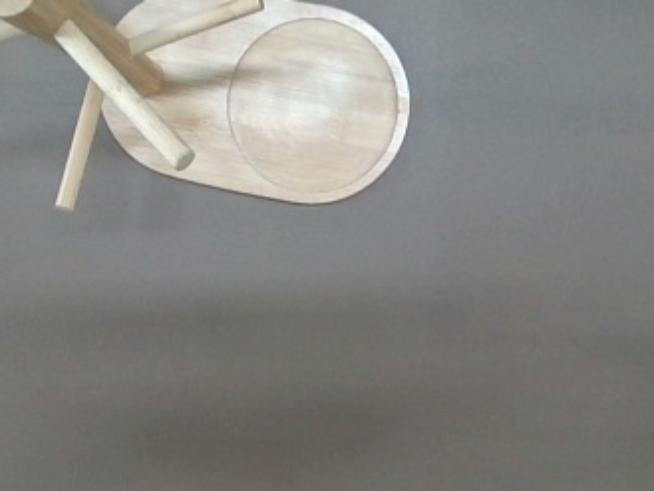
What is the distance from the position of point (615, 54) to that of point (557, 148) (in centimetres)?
7.5

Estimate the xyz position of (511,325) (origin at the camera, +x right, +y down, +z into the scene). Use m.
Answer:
(0.138, 0.060, 0.582)

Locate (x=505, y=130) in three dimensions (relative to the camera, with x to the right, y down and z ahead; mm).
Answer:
(127, -81, 567)

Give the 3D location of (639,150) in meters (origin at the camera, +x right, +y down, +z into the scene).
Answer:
(0.225, -0.068, 0.575)

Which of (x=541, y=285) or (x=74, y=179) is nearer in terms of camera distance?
(x=74, y=179)

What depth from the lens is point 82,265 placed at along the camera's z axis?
0.56m

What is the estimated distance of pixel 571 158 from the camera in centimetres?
57.2

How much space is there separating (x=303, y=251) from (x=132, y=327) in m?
0.14

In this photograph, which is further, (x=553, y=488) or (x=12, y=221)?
(x=553, y=488)

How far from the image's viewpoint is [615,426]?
59.5 centimetres

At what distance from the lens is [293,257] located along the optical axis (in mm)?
565

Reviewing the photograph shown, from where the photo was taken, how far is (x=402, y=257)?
1.872ft

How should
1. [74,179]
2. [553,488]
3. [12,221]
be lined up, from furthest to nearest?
[553,488] → [12,221] → [74,179]

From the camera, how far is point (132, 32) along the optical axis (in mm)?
536

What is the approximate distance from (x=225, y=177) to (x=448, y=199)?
16.1 cm

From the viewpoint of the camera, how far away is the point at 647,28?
56.6cm

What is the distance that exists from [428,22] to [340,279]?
0.19 meters

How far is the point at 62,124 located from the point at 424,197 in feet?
0.87

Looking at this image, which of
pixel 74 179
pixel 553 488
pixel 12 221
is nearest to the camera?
pixel 74 179

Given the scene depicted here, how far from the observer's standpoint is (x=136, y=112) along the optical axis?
0.953 feet

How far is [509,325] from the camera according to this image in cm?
58.1

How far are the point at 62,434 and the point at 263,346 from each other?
0.17 meters

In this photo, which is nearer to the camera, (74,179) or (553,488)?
(74,179)
